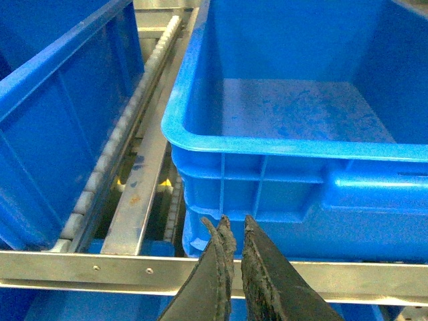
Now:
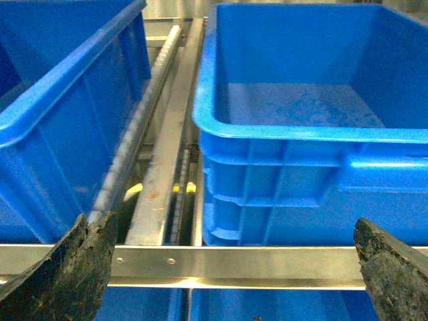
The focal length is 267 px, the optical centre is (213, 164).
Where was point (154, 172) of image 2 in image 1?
[137, 175]
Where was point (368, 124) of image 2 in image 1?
[368, 125]
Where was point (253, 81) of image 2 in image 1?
[250, 76]
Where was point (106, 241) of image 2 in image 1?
on the gripper
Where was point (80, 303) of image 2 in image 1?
on the gripper
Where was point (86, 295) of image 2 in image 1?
on the gripper
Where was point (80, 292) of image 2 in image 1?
on the gripper
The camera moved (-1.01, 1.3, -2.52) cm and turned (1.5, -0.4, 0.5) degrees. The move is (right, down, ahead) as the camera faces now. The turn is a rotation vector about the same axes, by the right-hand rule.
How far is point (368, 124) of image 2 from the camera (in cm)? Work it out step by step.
In image 1: (368, 125)
Lens distortion: small
Without the rotation = (368, 125) rotated by (-1.5, 0.4, -0.5) degrees = (370, 131)
Shift in y = 131 - 124 = 7 px, too small to triangulate
Depth ≈ 49.0 cm
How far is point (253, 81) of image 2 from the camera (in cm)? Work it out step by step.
In image 1: (250, 76)
Lens distortion: small
Without the rotation = (250, 76) rotated by (-1.5, 0.4, -0.5) degrees = (251, 83)
Shift in x = 251 - 253 = -2 px, too small to triangulate
Depth ≈ 62.4 cm
